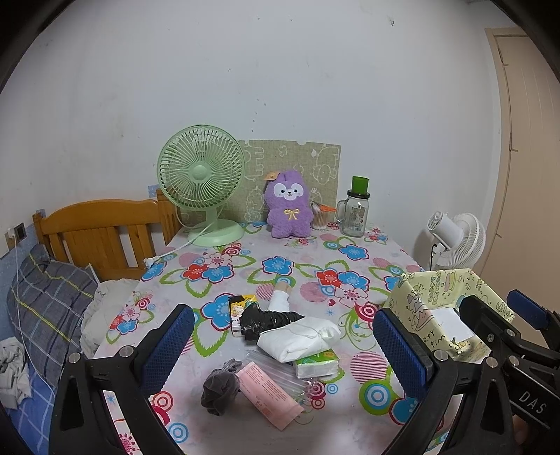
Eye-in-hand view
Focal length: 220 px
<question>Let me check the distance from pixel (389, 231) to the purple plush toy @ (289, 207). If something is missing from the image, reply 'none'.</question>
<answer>It comes to 49.1 centimetres.</answer>
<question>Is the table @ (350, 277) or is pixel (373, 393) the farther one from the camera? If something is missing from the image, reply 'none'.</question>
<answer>Farther: the table @ (350, 277)</answer>
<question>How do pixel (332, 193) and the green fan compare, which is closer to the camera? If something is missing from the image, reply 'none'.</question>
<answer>Pretty sure it's the green fan.</answer>
